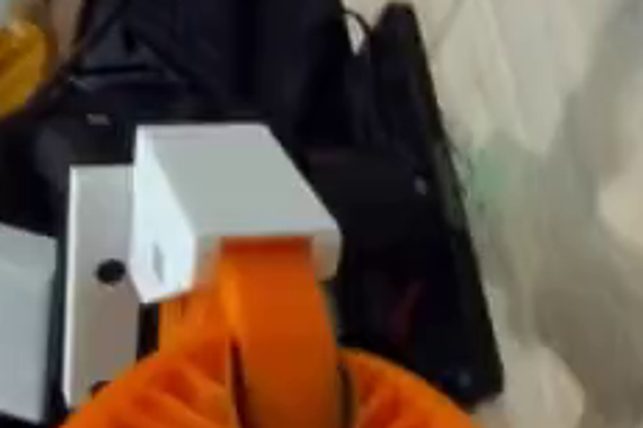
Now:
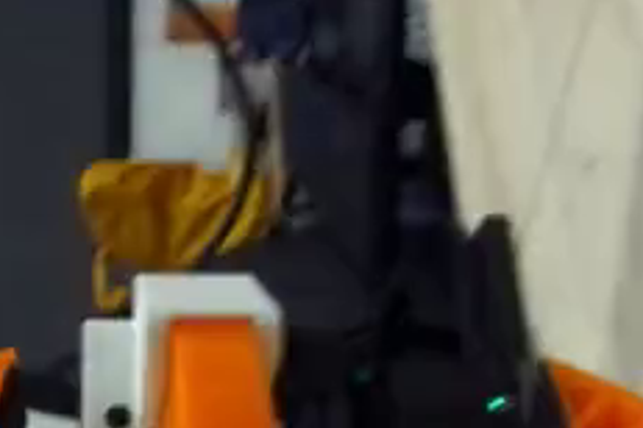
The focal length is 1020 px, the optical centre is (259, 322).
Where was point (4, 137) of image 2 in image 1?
out of view
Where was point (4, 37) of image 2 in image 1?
out of view
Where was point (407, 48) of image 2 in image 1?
out of view
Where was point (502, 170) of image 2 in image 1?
out of view
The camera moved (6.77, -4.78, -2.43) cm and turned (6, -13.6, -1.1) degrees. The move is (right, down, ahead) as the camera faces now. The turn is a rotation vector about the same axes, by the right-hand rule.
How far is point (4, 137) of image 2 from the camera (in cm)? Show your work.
In image 1: out of view, so can't triangulate
Estimated depth ≈ 217.8 cm
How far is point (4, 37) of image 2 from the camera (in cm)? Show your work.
In image 1: out of view, so can't triangulate
Estimated depth ≈ 221.6 cm
